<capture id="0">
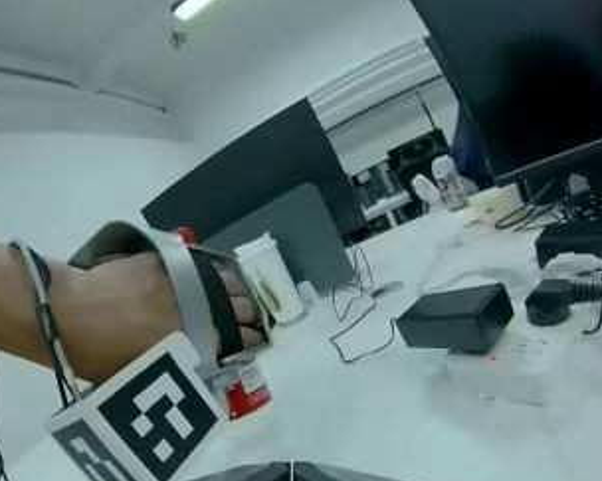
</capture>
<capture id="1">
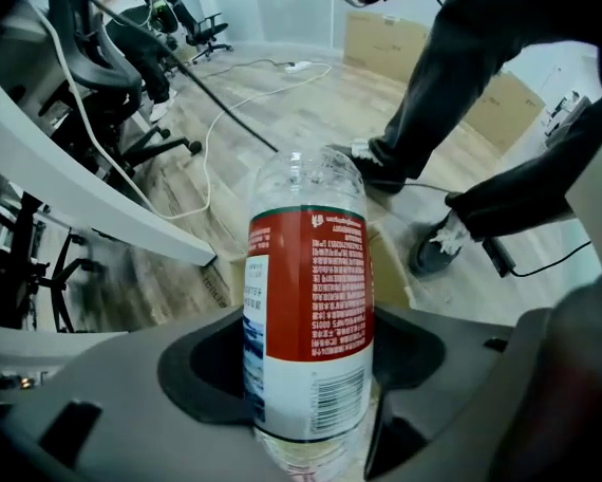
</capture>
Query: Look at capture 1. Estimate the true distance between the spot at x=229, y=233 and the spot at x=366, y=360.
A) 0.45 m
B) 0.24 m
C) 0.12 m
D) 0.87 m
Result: A
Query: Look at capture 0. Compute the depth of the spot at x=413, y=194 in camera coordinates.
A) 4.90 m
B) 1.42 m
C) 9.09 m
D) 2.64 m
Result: D
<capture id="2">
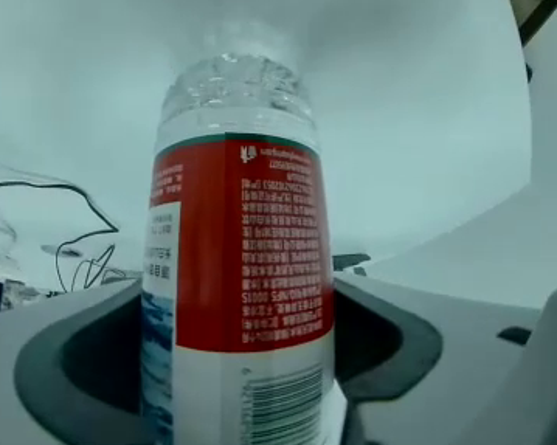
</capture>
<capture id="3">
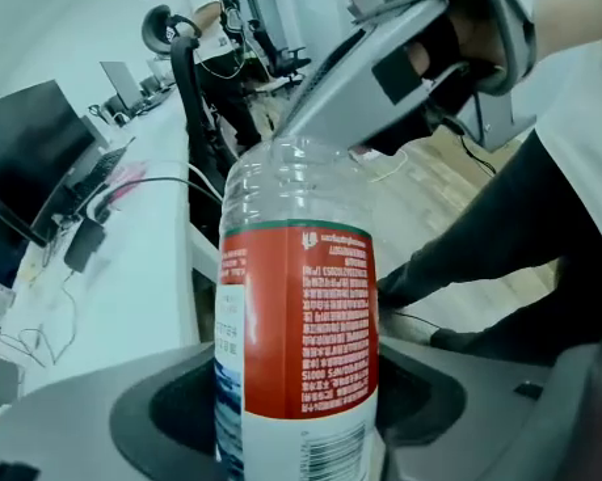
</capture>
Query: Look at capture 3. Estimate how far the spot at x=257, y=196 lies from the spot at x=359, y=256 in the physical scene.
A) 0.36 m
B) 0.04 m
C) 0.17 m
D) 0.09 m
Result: B
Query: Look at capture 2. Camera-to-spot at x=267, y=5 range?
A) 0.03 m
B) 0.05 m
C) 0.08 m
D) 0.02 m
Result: C
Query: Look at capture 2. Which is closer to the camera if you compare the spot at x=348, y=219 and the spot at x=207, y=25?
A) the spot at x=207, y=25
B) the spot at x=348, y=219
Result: A
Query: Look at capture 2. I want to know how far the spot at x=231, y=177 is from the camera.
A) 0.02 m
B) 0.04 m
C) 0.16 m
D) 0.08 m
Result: D
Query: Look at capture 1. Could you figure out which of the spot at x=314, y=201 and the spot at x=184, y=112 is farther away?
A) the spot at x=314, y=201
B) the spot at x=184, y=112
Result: B
